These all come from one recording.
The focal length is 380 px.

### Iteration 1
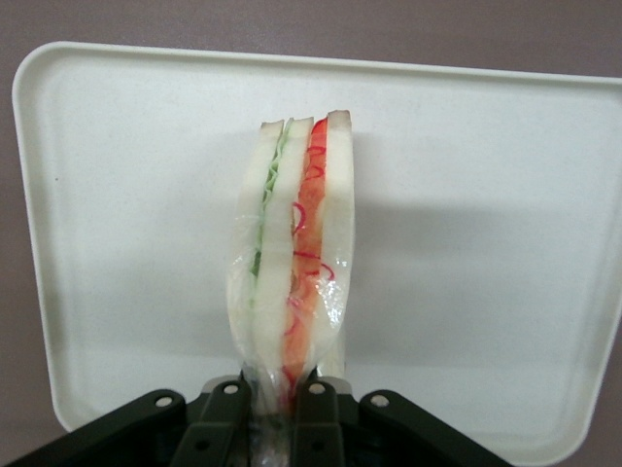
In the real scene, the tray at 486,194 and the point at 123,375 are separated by 279 millimeters, point to point.
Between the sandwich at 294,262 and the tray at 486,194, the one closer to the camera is the sandwich.
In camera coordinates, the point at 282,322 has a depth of 129 millimeters.

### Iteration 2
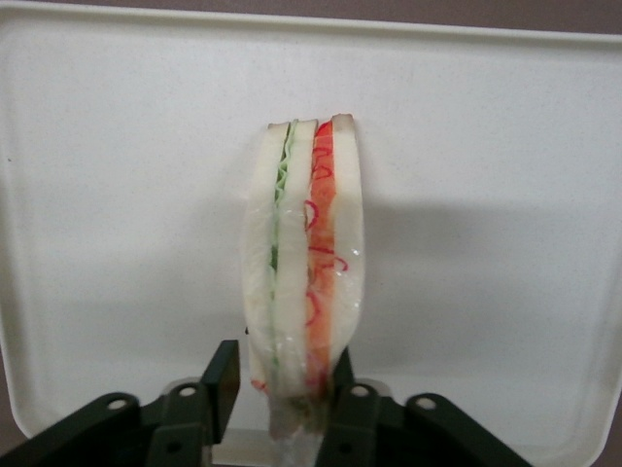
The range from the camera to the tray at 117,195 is 216 millimeters.
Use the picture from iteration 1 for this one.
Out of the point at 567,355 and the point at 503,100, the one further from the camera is the point at 567,355.
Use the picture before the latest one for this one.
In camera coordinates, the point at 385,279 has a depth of 252 millimeters.
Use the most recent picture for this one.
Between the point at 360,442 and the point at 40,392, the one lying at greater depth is the point at 40,392.
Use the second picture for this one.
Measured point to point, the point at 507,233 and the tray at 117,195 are 228 millimeters apart.
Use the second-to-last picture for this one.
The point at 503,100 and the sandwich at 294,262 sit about 174 millimeters from each other.
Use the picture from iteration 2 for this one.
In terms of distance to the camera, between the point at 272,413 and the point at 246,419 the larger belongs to the point at 246,419.
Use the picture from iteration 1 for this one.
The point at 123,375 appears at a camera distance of 270 millimeters.
